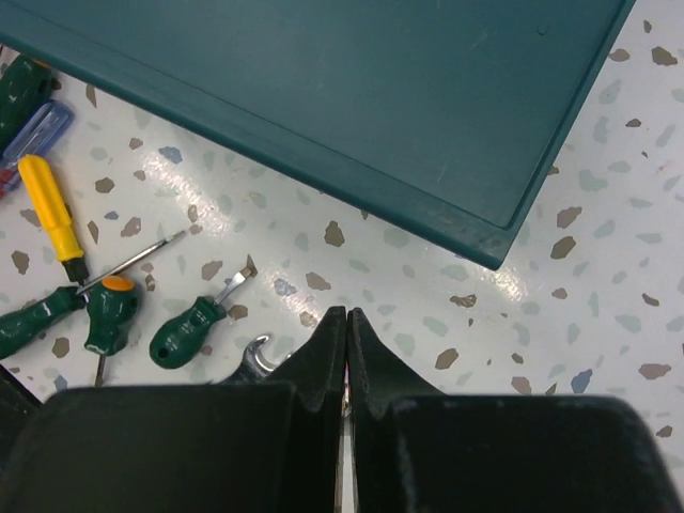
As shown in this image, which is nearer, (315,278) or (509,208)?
(509,208)

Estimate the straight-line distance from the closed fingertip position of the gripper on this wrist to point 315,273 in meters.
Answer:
0.177

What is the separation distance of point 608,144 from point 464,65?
20.9 centimetres

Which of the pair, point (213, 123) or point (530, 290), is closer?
point (213, 123)

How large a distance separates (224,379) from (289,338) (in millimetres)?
64

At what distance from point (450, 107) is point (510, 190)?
0.120 ft

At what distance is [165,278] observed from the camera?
334mm

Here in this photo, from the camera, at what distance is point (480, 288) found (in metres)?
0.316

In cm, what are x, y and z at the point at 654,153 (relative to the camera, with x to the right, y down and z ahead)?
(21.7, -7.8, 29.6)

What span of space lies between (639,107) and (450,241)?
243mm

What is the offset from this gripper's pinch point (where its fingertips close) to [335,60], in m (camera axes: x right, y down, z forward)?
(-0.004, -0.091, 0.001)

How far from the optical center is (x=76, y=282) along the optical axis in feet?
1.108

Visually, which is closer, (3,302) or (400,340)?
(400,340)

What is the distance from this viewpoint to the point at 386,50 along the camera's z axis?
149 millimetres

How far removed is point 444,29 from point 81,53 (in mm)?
135

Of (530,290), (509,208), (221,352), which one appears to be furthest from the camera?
(221,352)

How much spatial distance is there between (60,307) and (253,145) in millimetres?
262

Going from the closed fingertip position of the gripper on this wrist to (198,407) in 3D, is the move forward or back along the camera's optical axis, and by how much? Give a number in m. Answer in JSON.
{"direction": "back", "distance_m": 0.117}

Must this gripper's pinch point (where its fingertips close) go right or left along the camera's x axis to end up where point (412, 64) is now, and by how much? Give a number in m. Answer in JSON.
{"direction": "right", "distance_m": 0.023}

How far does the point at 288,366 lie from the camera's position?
91 millimetres

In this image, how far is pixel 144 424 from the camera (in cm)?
3.2

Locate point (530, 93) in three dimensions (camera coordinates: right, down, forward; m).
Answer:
(0.063, -0.060, 0.147)

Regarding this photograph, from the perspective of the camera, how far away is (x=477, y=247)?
0.151 m

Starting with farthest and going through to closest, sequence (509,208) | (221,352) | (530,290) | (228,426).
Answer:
(221,352) > (530,290) > (509,208) > (228,426)

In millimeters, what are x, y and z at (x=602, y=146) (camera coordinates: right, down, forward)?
(181, -83, 299)

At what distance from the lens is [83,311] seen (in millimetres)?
341

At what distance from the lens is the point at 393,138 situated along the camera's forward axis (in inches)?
5.93
